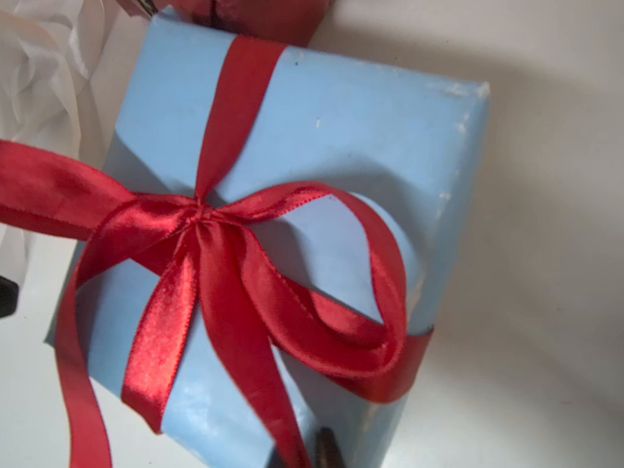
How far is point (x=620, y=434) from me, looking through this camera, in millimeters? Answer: 143
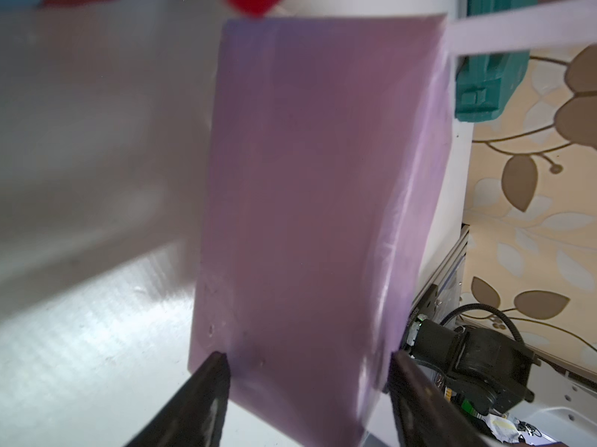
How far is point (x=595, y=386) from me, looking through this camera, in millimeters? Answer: 498
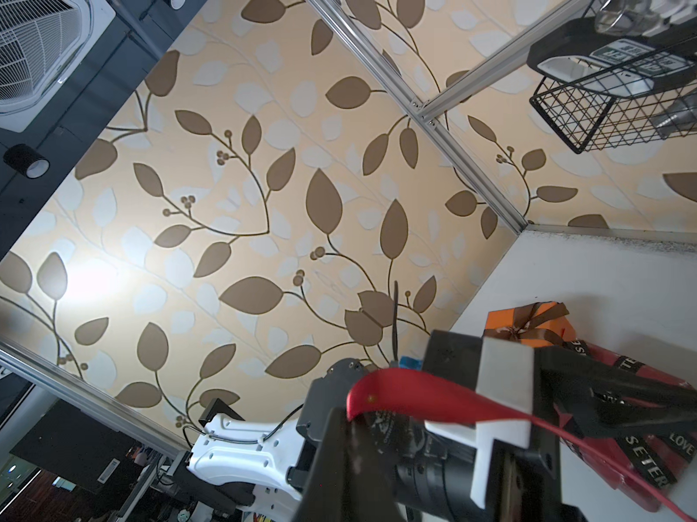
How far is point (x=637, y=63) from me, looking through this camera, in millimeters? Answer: 231
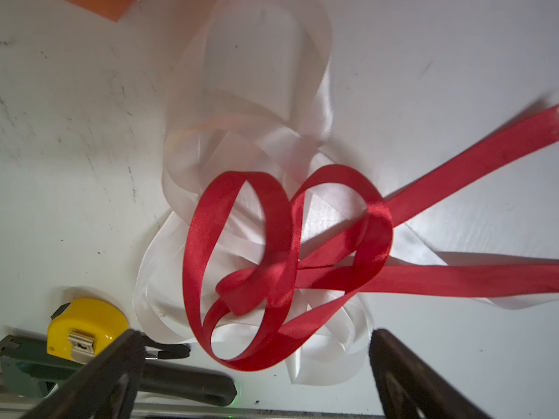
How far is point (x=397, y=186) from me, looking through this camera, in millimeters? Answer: 147
